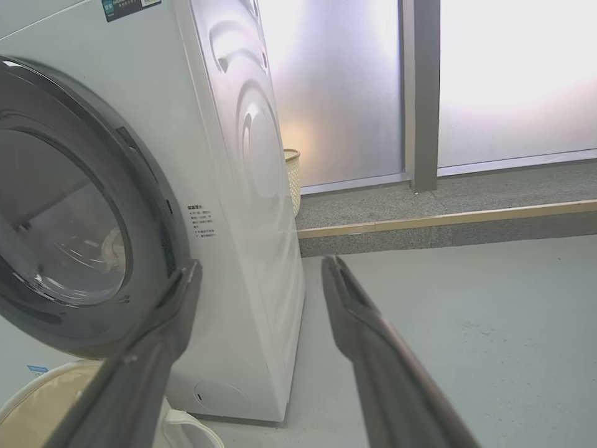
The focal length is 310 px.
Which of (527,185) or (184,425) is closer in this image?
(184,425)

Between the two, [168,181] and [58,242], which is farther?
[58,242]

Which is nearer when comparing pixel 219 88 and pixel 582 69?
pixel 219 88

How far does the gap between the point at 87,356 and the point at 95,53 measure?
0.513m

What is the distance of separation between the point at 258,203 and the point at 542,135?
1351mm

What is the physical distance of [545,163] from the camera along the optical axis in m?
1.329

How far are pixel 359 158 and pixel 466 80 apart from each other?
1.607ft

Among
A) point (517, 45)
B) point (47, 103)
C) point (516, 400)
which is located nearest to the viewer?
point (47, 103)

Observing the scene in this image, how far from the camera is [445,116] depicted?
1.314 meters

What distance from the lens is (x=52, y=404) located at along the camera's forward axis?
541 mm

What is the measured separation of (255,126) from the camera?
1.819 feet

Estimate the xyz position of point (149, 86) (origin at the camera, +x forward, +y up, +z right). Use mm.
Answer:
(342, 165, -178)

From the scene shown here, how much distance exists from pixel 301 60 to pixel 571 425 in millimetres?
1314

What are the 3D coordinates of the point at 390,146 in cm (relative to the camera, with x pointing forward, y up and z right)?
(138.0, 33.6, 39.5)

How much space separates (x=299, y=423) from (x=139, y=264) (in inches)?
18.60

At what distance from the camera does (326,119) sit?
1.341 meters

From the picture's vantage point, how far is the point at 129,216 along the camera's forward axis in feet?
1.295

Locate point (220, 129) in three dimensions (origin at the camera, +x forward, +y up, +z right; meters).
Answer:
(0.399, 0.127, -0.106)

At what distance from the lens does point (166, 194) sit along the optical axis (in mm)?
391

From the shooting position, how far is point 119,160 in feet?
1.169

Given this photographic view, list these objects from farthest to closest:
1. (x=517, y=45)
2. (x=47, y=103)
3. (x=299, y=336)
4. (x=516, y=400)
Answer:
(x=517, y=45) > (x=299, y=336) > (x=516, y=400) > (x=47, y=103)

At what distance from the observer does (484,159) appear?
4.541ft

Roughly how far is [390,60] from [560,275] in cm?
92.4
